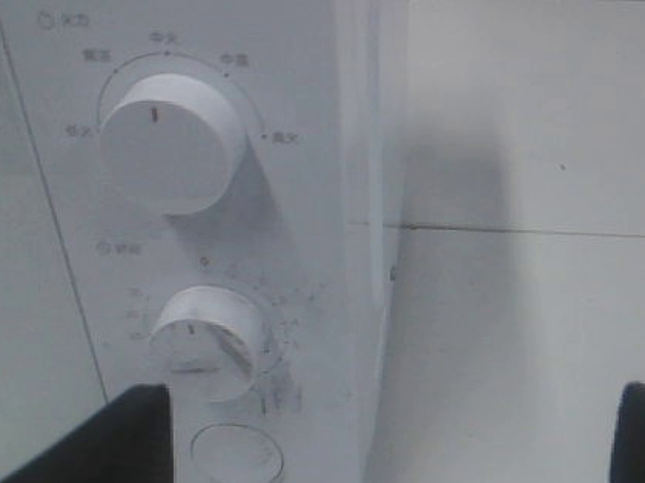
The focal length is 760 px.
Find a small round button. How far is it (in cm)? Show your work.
Position in the image: (235, 454)
Edge pixels: (192, 456), (281, 456)
Apparent size = 281 - 192 = 89 px
Physical size: about 3.5 cm
Distance from the camera = focal length * physical size / apparent size = 760 * 3.5 / 89 = 29.9 cm
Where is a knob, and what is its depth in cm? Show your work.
Position in the image: (174, 138)
Edge pixels: (107, 111), (232, 174)
Apparent size = sqrt((232 - 107)^2 + (174 - 111)^2) = 140 px
Physical size: about 3.6 cm
Distance from the camera = focal length * physical size / apparent size = 760 * 3.6 / 140 = 19.5 cm
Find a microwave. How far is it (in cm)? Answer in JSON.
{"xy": [154, 89], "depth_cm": 20.6}
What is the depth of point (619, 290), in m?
0.47
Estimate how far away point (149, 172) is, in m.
0.21
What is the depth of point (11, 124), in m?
0.23
